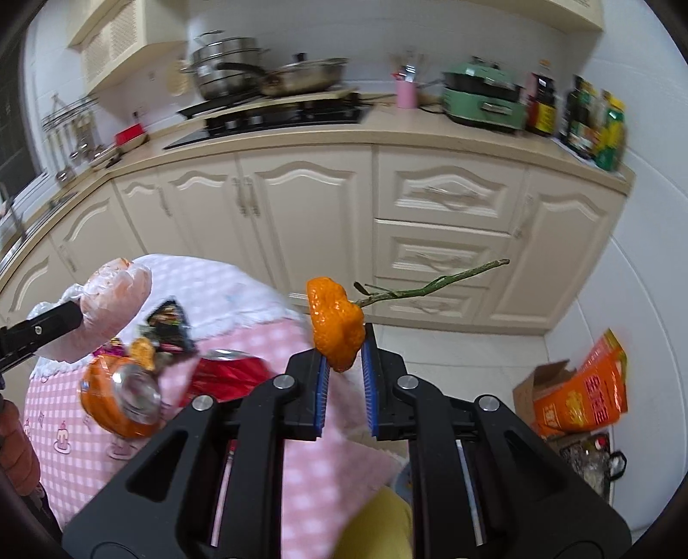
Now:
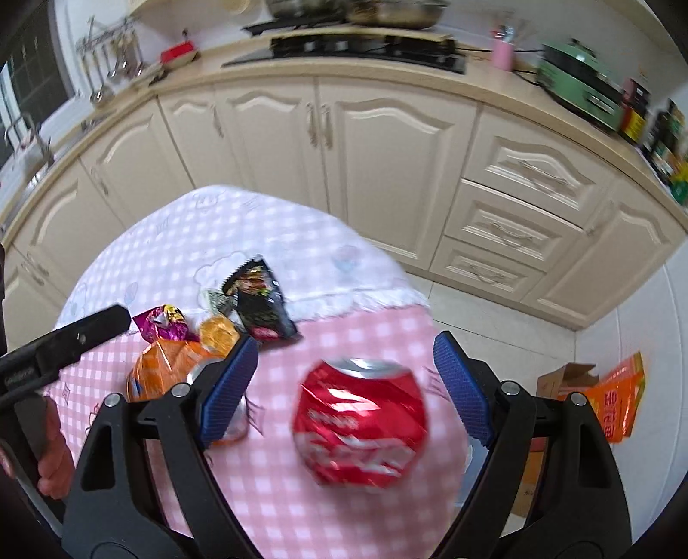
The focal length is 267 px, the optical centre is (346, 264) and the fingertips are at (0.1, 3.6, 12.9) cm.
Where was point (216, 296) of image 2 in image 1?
[144, 327]
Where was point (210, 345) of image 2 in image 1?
[136, 359]
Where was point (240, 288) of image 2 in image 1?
[158, 319]
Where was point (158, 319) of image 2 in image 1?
[105, 345]
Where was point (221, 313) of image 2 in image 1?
[144, 337]
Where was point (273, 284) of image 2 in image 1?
[182, 316]
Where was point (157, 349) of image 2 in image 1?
[100, 361]
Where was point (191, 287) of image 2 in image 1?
[131, 326]
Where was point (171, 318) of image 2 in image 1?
[113, 343]
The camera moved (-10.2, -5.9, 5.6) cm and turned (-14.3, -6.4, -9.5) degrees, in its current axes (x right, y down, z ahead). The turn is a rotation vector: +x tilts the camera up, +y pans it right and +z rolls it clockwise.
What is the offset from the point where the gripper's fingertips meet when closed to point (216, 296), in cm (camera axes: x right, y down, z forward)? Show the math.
Match in image 1: (144, 327)
Lens distortion: too large to triangulate
Depth ≈ 22.7 cm
Right of the camera ≈ -12.1 cm
Down from the camera ≈ 3.0 cm
From the fingertips = (right, down, depth) − fingertips = (-12.1, 3.0, 22.7) − (0.1, 3.6, 12.9) = (-12.2, -0.6, 9.8) cm
Would closing now pinch that exact spot? no
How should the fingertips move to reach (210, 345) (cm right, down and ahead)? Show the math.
Match in image 1: (136, 359)
Lens distortion: too large to triangulate
Depth ≈ 19.2 cm
Right of the camera ≈ -11.3 cm
Down from the camera ≈ 6.7 cm
From the fingertips = (right, down, depth) − fingertips = (-11.3, 6.7, 19.2) − (0.1, 3.6, 12.9) = (-11.4, 3.1, 6.3) cm
Would closing now pinch that exact spot? no
